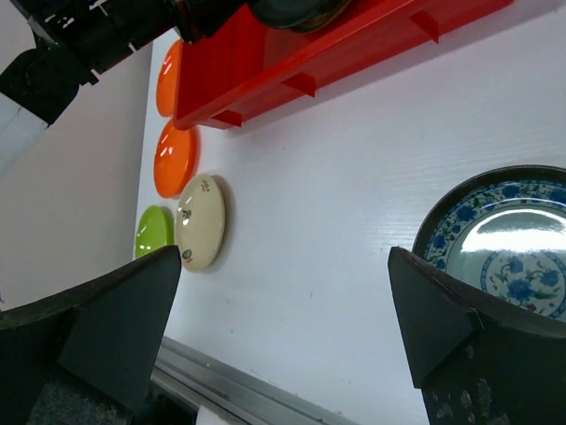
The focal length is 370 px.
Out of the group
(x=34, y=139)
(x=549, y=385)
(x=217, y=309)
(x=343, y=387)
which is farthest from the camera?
(x=217, y=309)

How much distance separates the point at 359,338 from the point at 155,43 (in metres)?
0.818

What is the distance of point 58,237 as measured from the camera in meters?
0.775

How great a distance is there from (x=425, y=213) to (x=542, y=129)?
0.101 m

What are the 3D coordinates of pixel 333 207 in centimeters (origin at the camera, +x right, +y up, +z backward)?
(5.3, 0.5, -37.7)

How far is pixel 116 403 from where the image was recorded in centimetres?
10.1

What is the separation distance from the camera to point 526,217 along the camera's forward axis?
0.240 m

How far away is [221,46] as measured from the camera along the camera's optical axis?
558 mm

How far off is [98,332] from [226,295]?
43.1 cm

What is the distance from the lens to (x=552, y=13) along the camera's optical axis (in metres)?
0.241

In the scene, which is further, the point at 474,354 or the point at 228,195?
the point at 228,195

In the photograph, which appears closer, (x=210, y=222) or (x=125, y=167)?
(x=210, y=222)

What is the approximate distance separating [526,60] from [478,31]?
4.9 centimetres

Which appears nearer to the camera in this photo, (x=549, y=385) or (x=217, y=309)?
(x=549, y=385)

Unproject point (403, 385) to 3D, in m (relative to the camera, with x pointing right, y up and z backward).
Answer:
(0.099, -0.142, -0.297)

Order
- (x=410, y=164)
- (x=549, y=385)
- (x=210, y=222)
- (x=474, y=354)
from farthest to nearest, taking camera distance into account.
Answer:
(x=210, y=222) > (x=410, y=164) > (x=474, y=354) > (x=549, y=385)

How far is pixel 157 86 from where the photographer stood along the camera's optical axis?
0.755 m

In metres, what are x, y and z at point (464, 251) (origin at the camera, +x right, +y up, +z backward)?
(0.136, -0.029, -0.269)

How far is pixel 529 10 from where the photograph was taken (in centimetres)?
25.2

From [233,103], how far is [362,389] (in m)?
0.322

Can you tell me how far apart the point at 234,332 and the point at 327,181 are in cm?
24.1

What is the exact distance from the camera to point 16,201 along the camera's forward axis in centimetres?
73.4

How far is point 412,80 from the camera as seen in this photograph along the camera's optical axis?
1.052 ft
